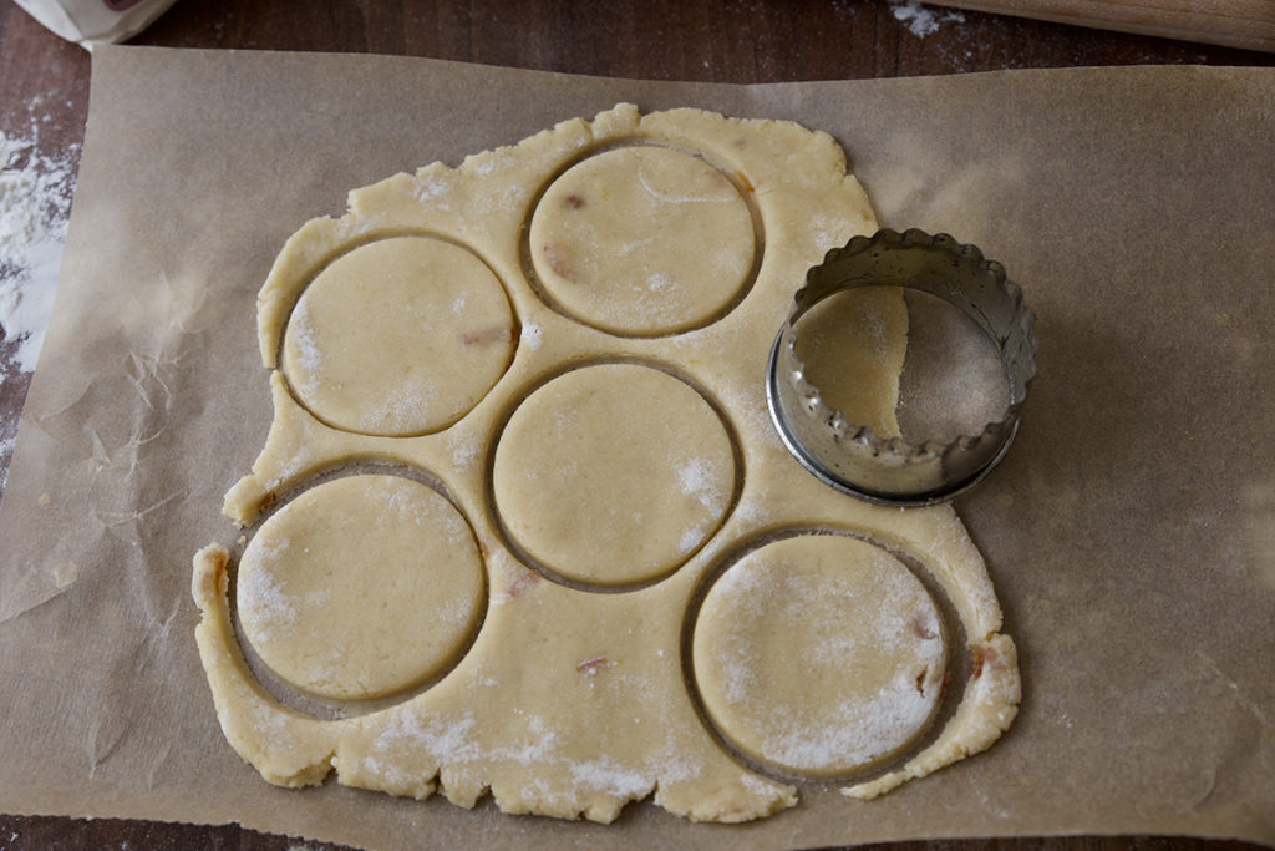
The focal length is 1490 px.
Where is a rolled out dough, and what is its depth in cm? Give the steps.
Pixel: (594, 494)
Opposite edges: (352, 194), (856, 794)
Size in the image = √((856 − 352)² + (794 − 194)²) = 784 px
True size ≈ 23.2 cm
Distance from the camera = focal length × true size ÷ size in the image = 1490 × 23.2 ÷ 784 = 44.1 cm
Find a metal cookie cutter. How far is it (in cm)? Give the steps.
Pixel: (863, 445)
Opposite edges: (848, 491), (960, 244)
Size in the image = √((960 − 848)² + (491 − 244)²) = 271 px
True size ≈ 8.0 cm
Distance from the camera = focal length × true size ÷ size in the image = 1490 × 8.0 ÷ 271 = 44.0 cm
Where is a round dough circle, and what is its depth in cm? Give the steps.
Pixel: (819, 654)
Opposite edges: (695, 637), (943, 673)
Size in the image = √((943 − 695)² + (673 − 637)²) = 251 px
True size ≈ 7.1 cm
Distance from the camera = focal length × true size ÷ size in the image = 1490 × 7.1 ÷ 251 = 42.1 cm
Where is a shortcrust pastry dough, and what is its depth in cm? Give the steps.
Pixel: (543, 634)
Opposite edges: (473, 800), (729, 123)
Size in the image = √((729 − 473)² + (800 − 123)²) = 724 px
True size ≈ 21.3 cm
Distance from the camera = focal length × true size ÷ size in the image = 1490 × 21.3 ÷ 724 = 43.8 cm
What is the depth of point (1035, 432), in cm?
45.1
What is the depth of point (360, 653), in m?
0.429
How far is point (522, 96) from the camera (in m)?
0.499
